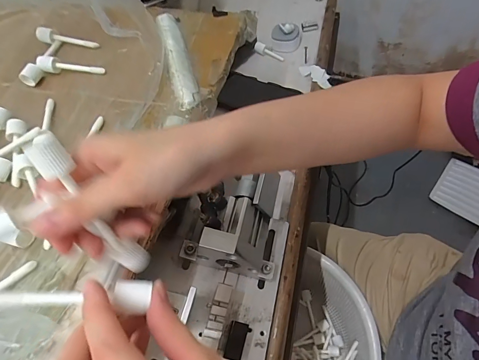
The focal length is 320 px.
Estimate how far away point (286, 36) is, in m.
0.61
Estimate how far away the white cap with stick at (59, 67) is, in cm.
39.7
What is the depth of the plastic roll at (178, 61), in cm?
38.7
